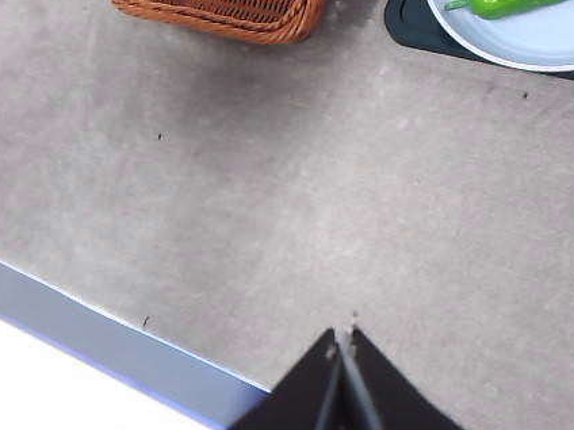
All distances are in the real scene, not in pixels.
pixel (546, 337) ↔ pixel (194, 107) distance: 13.2 inches
pixel (406, 14) observed depth: 18.1 inches
pixel (25, 192) to pixel (555, 175) straight line: 18.0 inches
distance camera to pixel (294, 329): 17.1 inches
